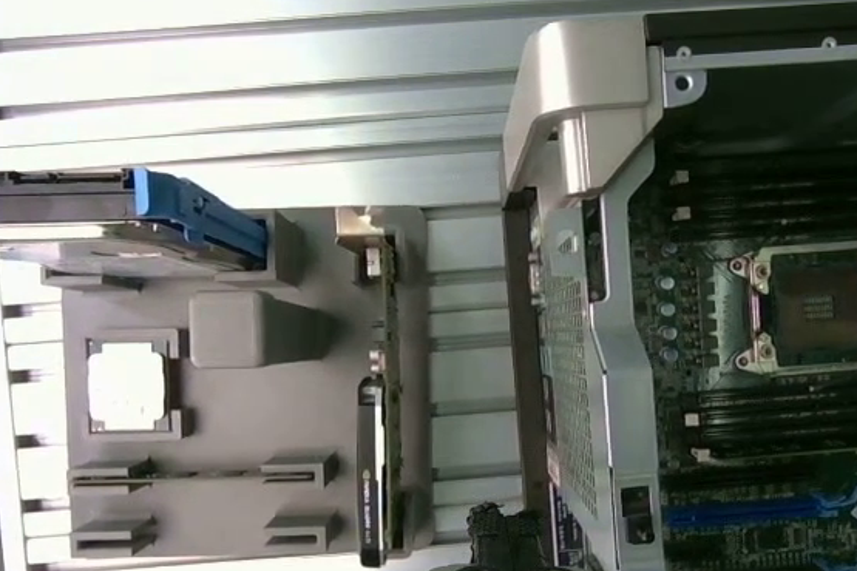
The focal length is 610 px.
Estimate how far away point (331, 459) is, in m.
0.36
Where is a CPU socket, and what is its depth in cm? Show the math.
Position in the image: (820, 304)
Endpoints: (810, 244), (818, 370)
Span in the image = √((818 - 810)² + (370 - 244)²) = 126 px
Real span ≈ 7.4 cm
Depth = focal length × real span / span in the image = 610 × 7.4 / 126 = 35.8 cm
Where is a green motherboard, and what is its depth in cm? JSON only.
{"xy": [800, 278], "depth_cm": 35.3}
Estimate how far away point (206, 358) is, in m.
0.23
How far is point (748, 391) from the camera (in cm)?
35.4
